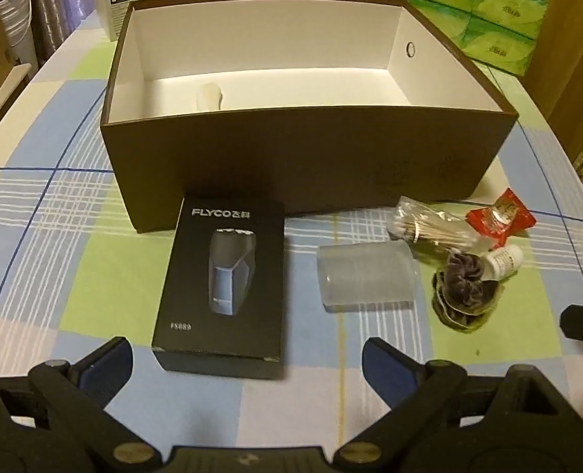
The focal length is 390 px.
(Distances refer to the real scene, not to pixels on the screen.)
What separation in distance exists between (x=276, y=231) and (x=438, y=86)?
0.916ft

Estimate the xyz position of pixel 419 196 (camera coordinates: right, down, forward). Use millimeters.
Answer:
(125, -40, 364)

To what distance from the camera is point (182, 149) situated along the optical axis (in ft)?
0.83

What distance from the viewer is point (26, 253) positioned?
289mm

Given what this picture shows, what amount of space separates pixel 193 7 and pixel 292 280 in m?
0.33

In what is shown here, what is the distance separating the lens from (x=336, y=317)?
0.29m

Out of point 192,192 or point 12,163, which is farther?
point 12,163

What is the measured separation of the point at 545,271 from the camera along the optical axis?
1.131ft

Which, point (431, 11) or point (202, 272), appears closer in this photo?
point (202, 272)

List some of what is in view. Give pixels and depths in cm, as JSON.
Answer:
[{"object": "checked bench", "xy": [42, 254], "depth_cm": 29.1}, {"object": "black shaver box", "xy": [223, 287], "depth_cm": 24.7}, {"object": "brown box", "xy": [303, 175], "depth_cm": 30.4}]

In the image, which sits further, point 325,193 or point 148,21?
point 148,21

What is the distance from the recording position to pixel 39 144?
0.37 metres

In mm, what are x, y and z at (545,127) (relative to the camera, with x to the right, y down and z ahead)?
(413, -174, 507)

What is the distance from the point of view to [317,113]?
0.25 metres

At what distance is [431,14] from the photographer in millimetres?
555

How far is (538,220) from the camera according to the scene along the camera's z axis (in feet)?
1.26

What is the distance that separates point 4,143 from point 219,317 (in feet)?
1.20

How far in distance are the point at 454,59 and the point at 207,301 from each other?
13.76 inches
